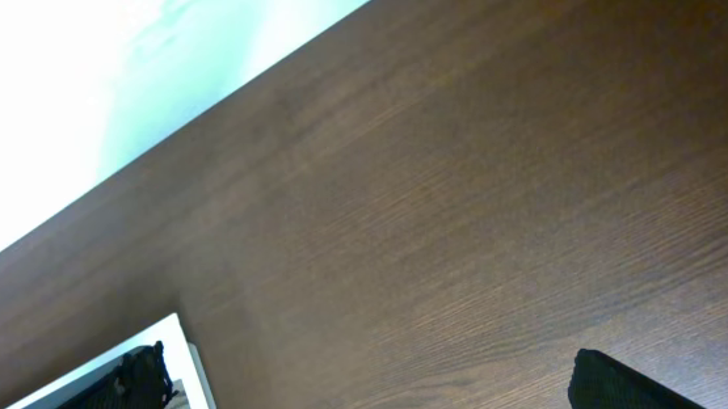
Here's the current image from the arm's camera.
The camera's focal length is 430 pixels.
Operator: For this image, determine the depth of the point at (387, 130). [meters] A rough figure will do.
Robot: 0.47
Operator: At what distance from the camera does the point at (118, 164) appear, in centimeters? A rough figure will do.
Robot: 57
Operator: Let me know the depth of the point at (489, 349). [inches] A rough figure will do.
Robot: 15
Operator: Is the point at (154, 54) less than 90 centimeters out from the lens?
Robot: Yes
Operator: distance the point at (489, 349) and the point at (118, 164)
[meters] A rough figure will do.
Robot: 0.51
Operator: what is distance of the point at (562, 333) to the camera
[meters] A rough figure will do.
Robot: 0.37
